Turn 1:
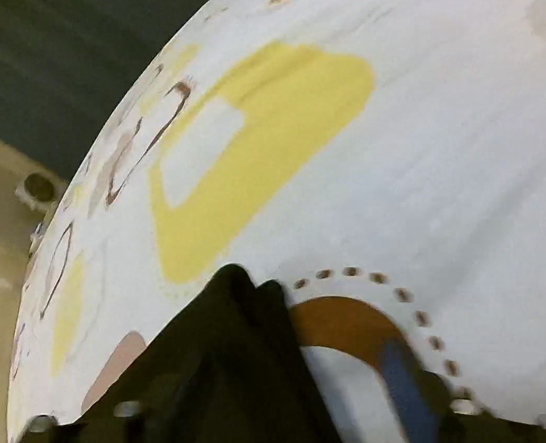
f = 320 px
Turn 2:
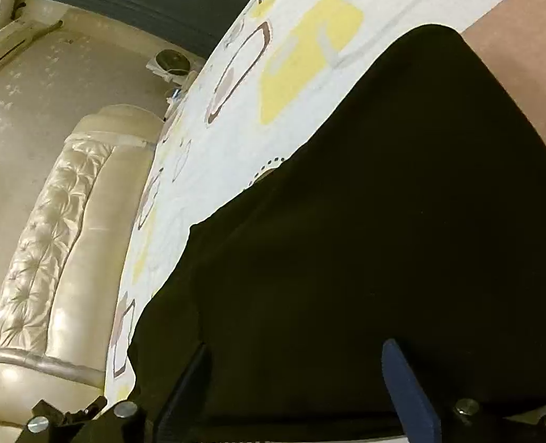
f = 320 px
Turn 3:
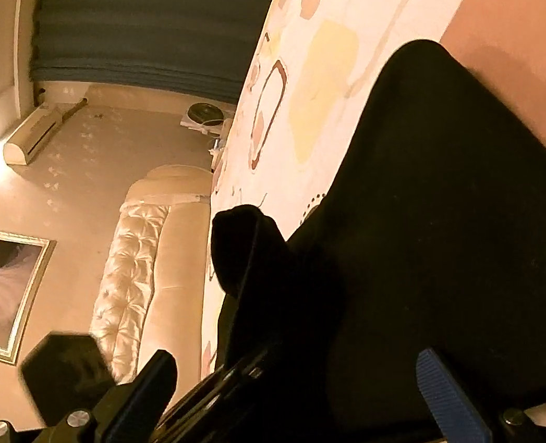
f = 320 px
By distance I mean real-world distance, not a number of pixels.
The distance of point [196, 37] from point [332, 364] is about 2.98 m.
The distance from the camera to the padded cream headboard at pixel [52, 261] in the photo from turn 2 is 1.14 m.
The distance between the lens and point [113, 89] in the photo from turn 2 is 2.23 m.
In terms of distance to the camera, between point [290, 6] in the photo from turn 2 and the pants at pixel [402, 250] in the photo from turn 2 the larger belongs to point [290, 6] in the photo from turn 2.
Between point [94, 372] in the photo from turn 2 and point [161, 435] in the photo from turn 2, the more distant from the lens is point [94, 372] in the photo from turn 2.
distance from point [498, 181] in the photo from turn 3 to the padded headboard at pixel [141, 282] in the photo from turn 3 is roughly 1.58 m
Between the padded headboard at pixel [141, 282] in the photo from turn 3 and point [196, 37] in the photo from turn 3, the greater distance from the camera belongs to point [196, 37] in the photo from turn 3.
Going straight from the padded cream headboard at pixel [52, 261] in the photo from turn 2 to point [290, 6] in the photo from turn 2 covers 1.30 m.
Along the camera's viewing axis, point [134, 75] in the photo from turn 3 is 2.78 m out.
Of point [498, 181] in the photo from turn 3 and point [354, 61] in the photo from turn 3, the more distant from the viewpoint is point [354, 61] in the photo from turn 3.
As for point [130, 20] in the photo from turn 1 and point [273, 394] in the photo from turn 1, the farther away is point [130, 20] in the photo from turn 1.
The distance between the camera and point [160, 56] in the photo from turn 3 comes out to 2.62 m.
